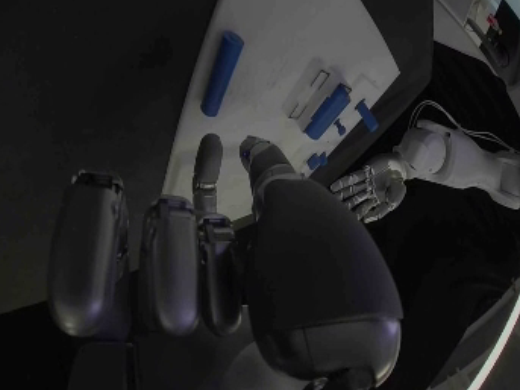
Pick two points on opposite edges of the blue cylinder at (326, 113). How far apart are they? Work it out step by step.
True span ≈ 6.2 cm
Edge pixels: (309, 136), (346, 89)
Span in pixels = √((346 - 309)² + (136 - 89)²) = 60 px
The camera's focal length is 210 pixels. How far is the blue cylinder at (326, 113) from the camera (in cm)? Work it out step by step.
Distance from the camera = focal length · true span / span in pixels = 210 · 6.2 / 60 = 21.7 cm
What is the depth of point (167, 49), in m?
0.109
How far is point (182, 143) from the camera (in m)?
0.170
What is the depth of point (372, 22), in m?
0.161
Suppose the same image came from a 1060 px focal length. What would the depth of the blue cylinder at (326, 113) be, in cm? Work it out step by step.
Distance from the camera = focal length · true span / span in pixels = 1060 · 6.2 / 60 = 109.5 cm
